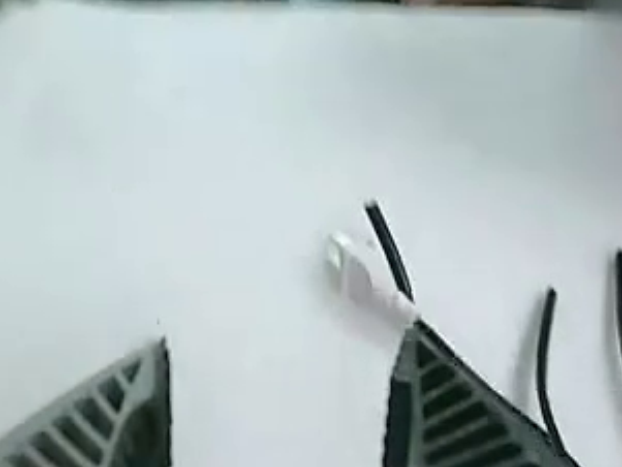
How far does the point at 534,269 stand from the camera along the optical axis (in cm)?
36.6

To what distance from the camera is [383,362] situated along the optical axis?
35.1cm

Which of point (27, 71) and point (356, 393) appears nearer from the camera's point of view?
point (356, 393)

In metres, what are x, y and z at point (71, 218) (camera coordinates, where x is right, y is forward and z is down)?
(-0.107, 0.412, -0.007)

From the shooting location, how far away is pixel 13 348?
385mm

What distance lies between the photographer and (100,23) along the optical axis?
478 mm

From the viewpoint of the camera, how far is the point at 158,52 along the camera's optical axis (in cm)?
45.5

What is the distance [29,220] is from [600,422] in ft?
0.817

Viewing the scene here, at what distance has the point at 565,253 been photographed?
36.8 cm

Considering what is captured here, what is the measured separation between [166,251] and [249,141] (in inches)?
2.45

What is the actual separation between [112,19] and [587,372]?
0.289 m

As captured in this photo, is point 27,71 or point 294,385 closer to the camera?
point 294,385

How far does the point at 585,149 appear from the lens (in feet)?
1.265

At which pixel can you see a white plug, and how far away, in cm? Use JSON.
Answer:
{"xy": [352, 265], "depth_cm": 37.7}

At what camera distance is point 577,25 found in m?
0.411

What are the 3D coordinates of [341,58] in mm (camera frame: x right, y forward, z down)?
(14, 426, -79)

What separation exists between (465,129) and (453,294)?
7.4cm
